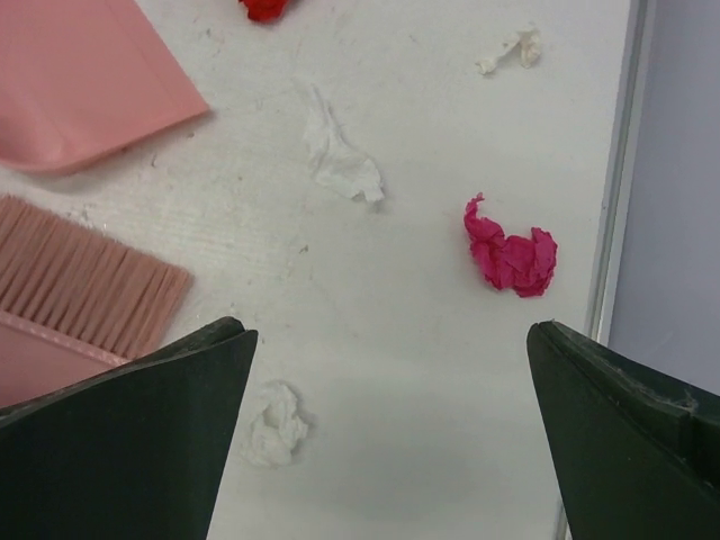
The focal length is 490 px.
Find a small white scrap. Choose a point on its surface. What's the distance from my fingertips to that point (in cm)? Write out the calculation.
Where the fingertips would meet: pixel (388, 329), depth ≈ 14.9 cm
Small white scrap: pixel (277, 426), depth ≈ 31.2 cm
Forward = object depth - fingertip depth = 31.2 - 14.9 = 16.3 cm
Right of the fingertips ≈ -7.4 cm
Down from the fingertips ≈ 8.3 cm
Straight-line distance = √(forward² + right² + down²) = √(16.3² + (-7.4)² + 8.3²) = 19.7 cm
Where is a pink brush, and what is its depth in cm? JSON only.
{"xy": [55, 306], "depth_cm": 29.3}
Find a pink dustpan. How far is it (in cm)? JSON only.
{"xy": [55, 78], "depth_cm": 30.4}
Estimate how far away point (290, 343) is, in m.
0.322
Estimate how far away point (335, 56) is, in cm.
35.1
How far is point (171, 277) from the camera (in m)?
0.308
